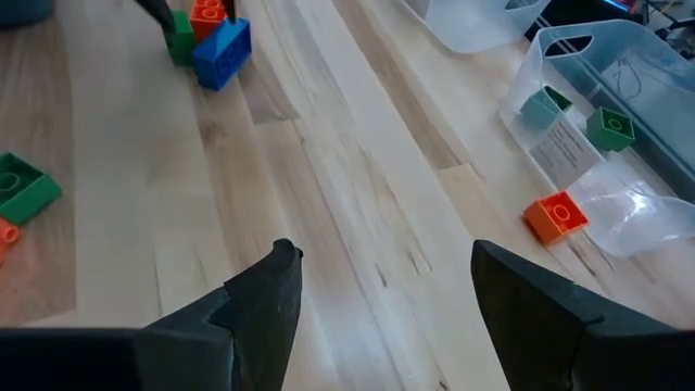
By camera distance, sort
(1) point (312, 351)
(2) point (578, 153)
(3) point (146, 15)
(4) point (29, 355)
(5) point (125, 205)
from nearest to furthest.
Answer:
(4) point (29, 355), (1) point (312, 351), (5) point (125, 205), (2) point (578, 153), (3) point (146, 15)

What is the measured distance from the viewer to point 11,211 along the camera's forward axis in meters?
0.211

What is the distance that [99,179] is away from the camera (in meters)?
0.248

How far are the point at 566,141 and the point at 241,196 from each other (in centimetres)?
26.3

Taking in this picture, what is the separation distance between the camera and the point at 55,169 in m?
0.247

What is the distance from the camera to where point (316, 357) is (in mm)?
210

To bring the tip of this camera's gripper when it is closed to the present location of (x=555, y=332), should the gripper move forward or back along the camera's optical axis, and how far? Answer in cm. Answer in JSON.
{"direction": "back", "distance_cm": 4.2}

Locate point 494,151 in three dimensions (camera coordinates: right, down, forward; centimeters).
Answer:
(13.2, -4.3, 32.6)

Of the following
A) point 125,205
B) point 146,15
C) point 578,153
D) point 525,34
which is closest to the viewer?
point 125,205

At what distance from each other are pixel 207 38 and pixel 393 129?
17.9 centimetres

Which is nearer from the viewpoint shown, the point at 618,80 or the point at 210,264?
the point at 210,264

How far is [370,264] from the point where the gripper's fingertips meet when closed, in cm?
14.1

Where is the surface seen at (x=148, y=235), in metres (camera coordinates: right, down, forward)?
(-0.136, 0.025, 0.233)

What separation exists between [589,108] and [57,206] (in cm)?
49.0

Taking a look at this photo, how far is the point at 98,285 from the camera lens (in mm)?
212

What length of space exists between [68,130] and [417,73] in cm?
31.4

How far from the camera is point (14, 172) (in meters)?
0.223

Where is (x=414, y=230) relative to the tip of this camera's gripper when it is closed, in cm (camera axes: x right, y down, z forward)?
(3.7, 0.7, 15.9)

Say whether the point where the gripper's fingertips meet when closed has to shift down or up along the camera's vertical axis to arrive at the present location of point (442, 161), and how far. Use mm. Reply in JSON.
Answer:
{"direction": "up", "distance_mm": 51}

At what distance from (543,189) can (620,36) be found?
0.587 feet

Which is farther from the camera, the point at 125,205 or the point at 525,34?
the point at 525,34

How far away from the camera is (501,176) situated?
311 millimetres

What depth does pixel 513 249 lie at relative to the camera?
0.896 ft

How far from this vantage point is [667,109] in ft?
1.104

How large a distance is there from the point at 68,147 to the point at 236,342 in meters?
0.280

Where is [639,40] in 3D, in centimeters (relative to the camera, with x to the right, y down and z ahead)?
(27.7, -15.2, 33.7)

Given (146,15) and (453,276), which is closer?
(453,276)
